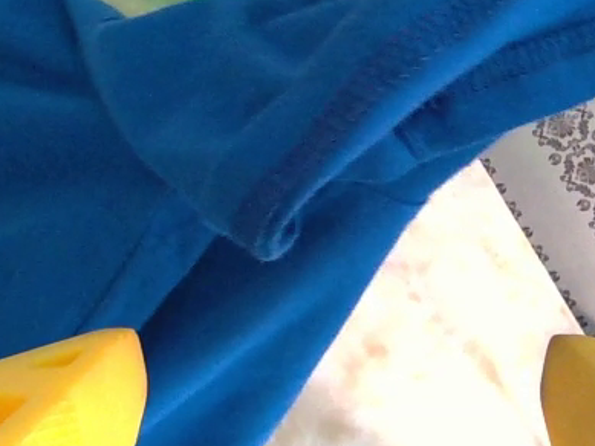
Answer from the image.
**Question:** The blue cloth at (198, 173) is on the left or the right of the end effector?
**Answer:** Left

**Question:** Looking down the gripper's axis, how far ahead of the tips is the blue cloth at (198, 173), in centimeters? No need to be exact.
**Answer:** About 4 cm

